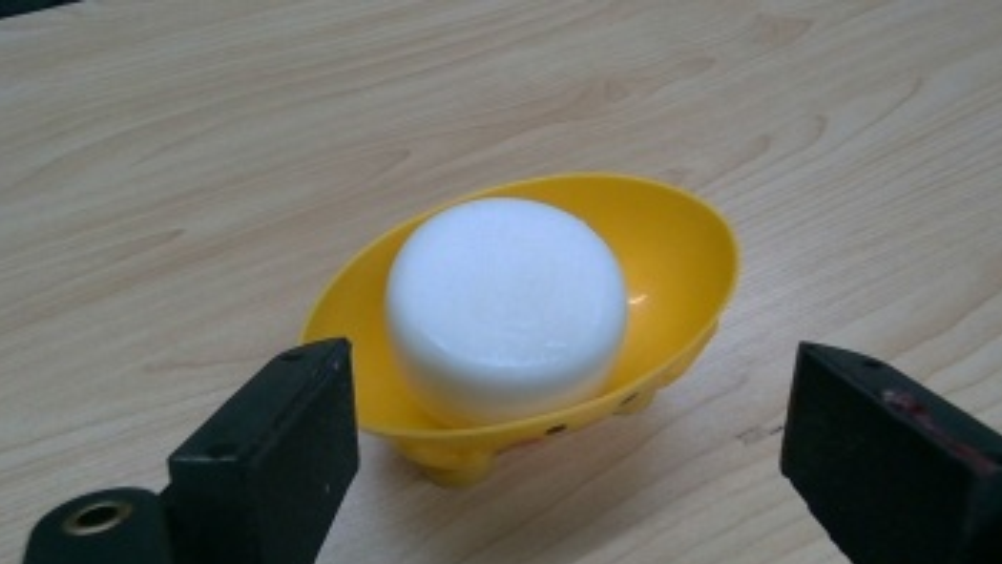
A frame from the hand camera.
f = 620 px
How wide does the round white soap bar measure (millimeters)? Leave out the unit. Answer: 61
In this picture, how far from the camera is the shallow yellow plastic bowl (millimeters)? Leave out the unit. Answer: 194
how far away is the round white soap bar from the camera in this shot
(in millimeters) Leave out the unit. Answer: 157
